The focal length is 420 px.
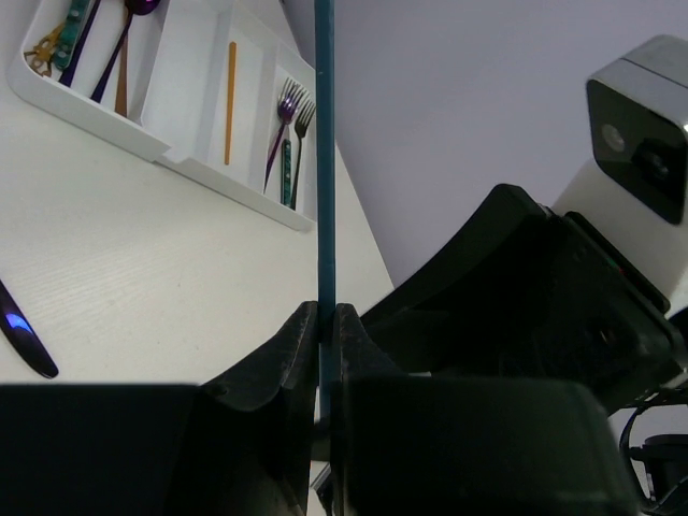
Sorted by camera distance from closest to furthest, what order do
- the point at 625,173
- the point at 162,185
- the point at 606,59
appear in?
the point at 625,173 → the point at 162,185 → the point at 606,59

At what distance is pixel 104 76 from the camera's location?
415 millimetres

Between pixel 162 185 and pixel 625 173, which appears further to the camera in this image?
pixel 162 185

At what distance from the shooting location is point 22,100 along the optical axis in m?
0.357

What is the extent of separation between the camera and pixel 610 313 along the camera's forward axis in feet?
0.416

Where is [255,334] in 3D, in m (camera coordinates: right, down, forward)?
(-0.099, 0.082, 0.495)

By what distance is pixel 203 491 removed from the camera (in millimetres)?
45

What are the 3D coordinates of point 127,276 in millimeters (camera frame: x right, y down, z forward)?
(-200, 11, 394)

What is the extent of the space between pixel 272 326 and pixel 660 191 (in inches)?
17.40

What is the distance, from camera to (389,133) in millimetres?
722

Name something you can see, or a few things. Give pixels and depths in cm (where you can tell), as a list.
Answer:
- tray [194,168]: 45.4 cm
- blue chopstick [324,161]
- table [129,269]: 39.8 cm
- orange stick [230,98]: 54.3 cm

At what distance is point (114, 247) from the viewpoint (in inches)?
15.37

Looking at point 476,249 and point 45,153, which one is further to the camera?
point 45,153

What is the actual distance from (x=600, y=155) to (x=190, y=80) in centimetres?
48.3

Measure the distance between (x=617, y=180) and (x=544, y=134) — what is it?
53.2 cm

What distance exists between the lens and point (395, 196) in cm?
75.6

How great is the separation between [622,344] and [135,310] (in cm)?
38.7

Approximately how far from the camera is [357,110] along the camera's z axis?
737 mm
